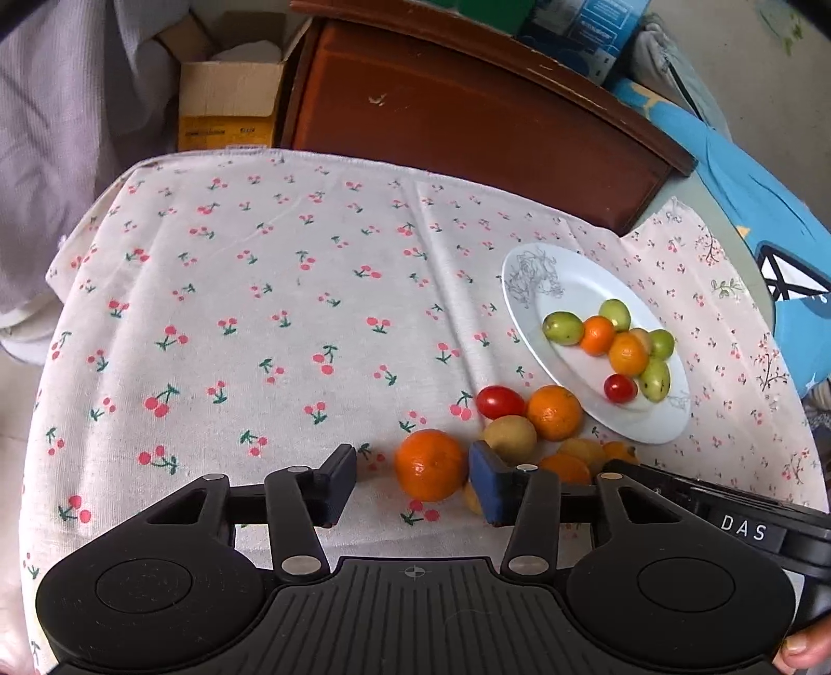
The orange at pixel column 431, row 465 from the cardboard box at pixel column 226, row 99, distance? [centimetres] 45 cm
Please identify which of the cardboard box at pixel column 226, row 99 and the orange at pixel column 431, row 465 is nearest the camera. the orange
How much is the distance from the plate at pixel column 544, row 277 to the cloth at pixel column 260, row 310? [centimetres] 23 cm
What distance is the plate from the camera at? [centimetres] 32 cm
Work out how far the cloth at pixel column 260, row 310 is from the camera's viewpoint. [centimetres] 20 cm
